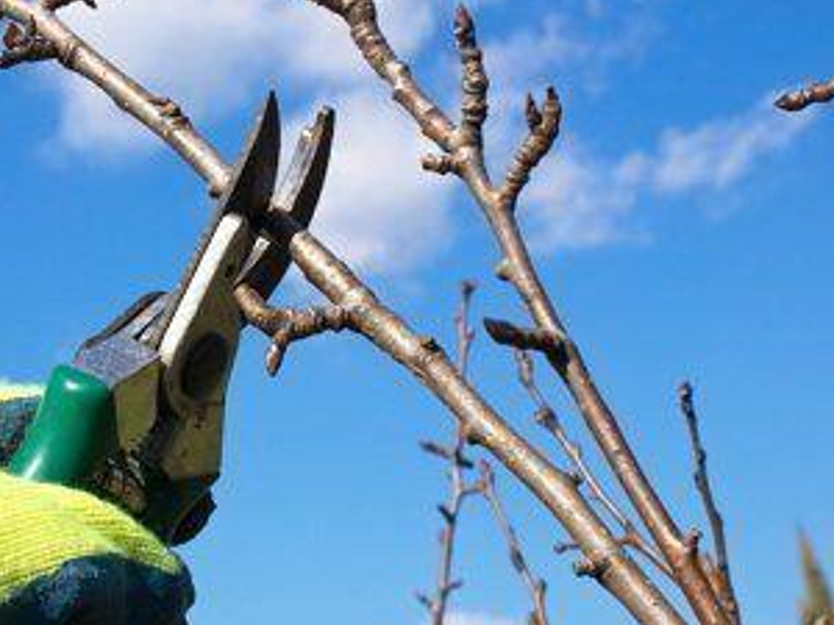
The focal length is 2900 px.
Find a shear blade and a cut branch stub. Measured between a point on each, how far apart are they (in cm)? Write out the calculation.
Shear blade: at (229, 204), depth ≈ 67.5 cm
Cut branch stub: at (532, 145), depth ≈ 62.6 cm
Difference in the image plane ≈ 6.6 cm
Depth difference = 67.5 − 62.6 = 4.9 cm
Total distance = √(difference in the image plane² + depth difference²) = √(6.6² + 4.9²) = 8.2 cm
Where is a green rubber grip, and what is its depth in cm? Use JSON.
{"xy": [68, 431], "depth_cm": 66.7}
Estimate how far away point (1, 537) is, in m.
0.598
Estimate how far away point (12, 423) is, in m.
0.696
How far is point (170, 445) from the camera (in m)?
0.698
